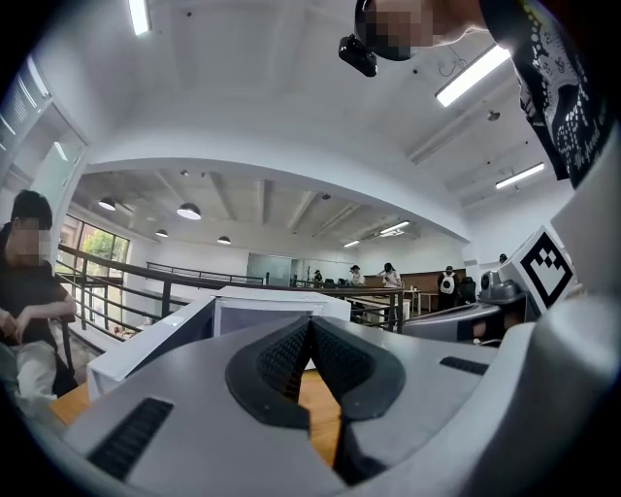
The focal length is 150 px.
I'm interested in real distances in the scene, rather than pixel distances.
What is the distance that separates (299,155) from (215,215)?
4.640 m

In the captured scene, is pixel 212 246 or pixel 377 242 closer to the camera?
pixel 212 246

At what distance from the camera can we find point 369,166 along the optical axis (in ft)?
6.110

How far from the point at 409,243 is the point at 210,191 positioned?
703.1 cm

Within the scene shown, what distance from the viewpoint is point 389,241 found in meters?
5.472

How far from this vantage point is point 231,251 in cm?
487.6

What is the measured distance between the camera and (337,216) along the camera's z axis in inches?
184.48

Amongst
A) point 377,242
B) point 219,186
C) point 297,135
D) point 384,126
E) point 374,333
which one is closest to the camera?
point 374,333

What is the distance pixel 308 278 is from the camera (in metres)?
5.227

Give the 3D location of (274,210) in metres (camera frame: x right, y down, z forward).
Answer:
(-1.220, -1.270, 4.832)

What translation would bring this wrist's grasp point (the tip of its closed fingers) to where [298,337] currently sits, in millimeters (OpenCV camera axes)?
(-16, 8, -19)

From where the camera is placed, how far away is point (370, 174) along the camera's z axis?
1.832 meters

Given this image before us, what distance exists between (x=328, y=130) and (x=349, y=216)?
3.211 metres

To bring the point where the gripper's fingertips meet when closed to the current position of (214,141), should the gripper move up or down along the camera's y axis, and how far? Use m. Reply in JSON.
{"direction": "up", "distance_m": 1.207}

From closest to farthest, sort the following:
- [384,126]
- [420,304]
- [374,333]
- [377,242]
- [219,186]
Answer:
[374,333] → [384,126] → [219,186] → [420,304] → [377,242]

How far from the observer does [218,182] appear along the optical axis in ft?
10.837

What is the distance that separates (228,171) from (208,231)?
4355mm

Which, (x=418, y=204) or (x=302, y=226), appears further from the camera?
(x=302, y=226)

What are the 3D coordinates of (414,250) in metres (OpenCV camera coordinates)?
(3.867, 0.133, 4.738)

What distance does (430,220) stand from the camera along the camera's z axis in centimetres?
216.6

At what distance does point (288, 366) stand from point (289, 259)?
5.502m

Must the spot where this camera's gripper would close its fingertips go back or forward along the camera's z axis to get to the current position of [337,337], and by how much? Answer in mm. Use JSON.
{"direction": "back", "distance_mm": 31}

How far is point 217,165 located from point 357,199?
168.5 cm

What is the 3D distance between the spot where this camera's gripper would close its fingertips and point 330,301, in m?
0.382

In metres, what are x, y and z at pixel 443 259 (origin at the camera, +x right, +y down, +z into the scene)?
(4.289, 0.396, 3.725)

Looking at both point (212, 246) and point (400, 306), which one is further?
point (212, 246)

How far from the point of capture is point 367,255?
218.00 inches
